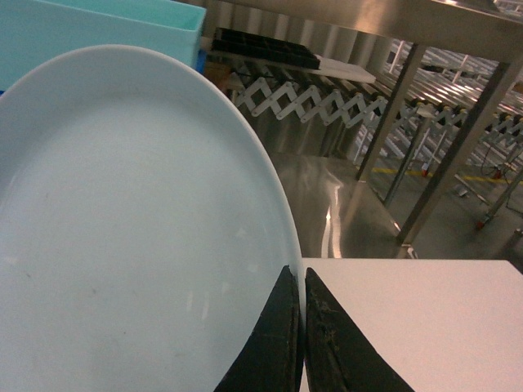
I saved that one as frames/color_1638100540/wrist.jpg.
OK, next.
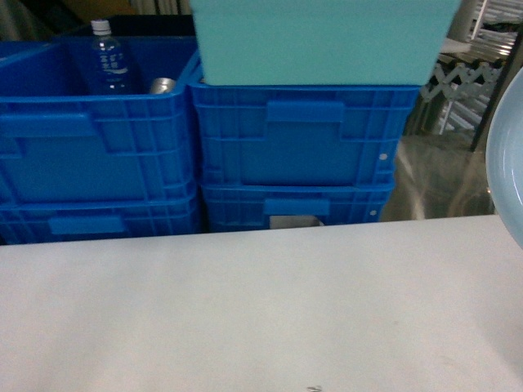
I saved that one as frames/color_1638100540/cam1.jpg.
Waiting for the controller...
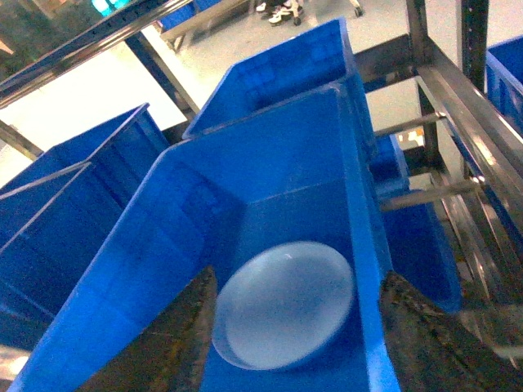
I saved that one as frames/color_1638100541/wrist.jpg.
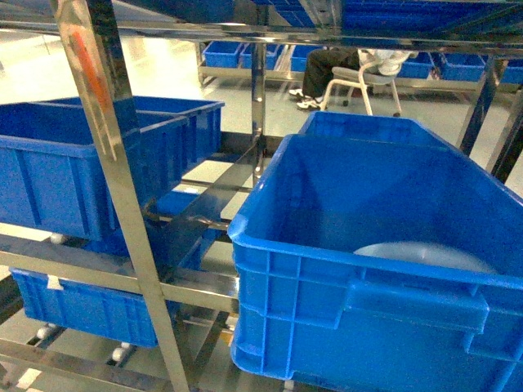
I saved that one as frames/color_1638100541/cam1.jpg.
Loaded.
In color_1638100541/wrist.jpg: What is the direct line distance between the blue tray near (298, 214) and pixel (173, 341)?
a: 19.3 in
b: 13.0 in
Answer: a: 19.3 in
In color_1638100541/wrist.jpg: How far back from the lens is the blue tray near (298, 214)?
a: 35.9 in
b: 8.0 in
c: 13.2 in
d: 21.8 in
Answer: d: 21.8 in
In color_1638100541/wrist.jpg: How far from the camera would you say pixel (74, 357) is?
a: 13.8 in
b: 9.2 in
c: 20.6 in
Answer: a: 13.8 in
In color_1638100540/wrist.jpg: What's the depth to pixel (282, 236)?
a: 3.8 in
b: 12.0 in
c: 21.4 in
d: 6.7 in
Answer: a: 3.8 in
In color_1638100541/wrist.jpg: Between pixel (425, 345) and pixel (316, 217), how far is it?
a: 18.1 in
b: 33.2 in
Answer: a: 18.1 in
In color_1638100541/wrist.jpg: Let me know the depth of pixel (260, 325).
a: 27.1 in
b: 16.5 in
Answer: b: 16.5 in
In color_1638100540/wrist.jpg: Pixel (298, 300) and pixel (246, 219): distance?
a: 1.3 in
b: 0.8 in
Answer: a: 1.3 in
